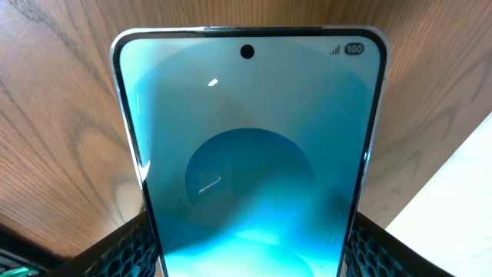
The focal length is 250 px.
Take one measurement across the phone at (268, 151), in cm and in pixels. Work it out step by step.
Actual size ≈ 7.4 cm
Opposite edges: (131, 151), (370, 151)
Size in pixels = 370 - 131 = 239 px
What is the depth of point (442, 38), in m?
0.27
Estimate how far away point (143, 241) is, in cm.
7.6
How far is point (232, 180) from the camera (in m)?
0.08
